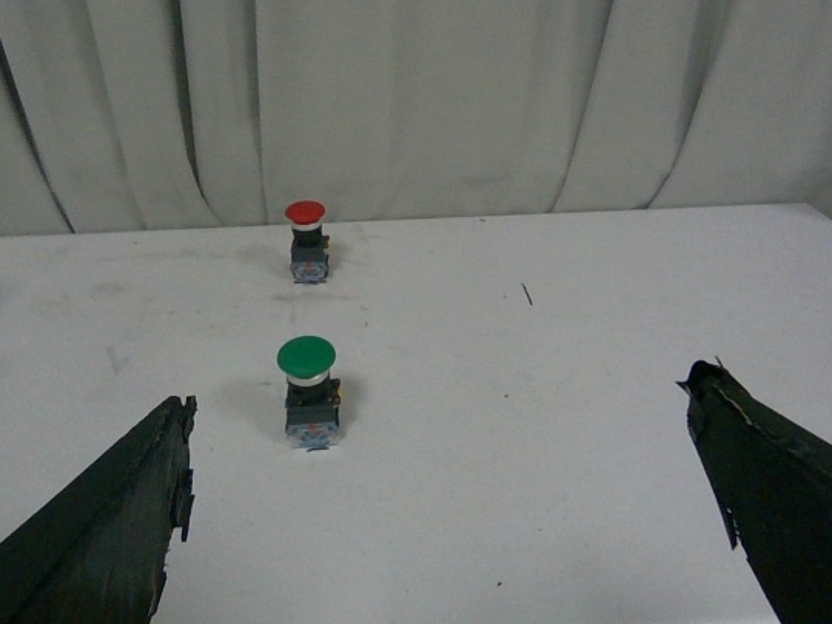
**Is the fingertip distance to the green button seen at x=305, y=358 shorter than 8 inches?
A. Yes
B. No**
B.

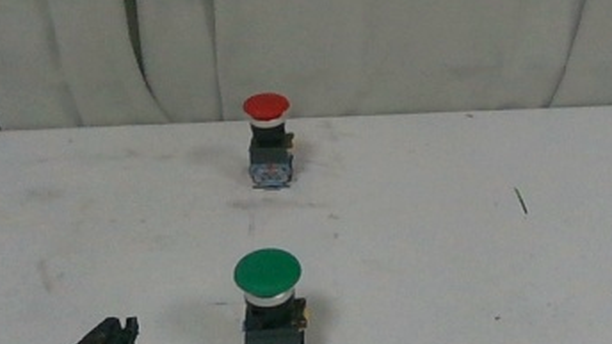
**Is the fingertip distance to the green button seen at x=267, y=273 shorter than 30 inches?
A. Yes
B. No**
A.

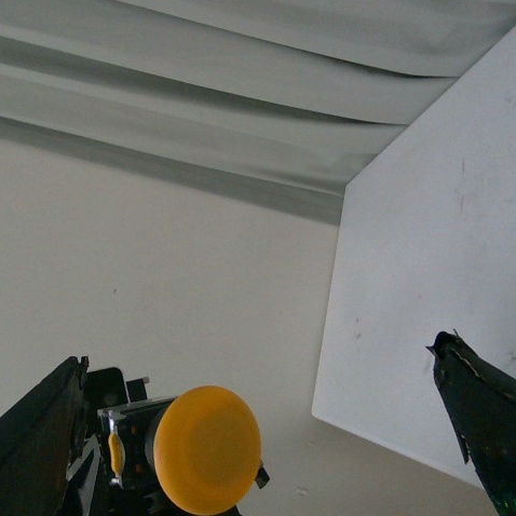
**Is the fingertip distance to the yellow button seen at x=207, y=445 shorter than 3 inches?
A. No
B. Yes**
B.

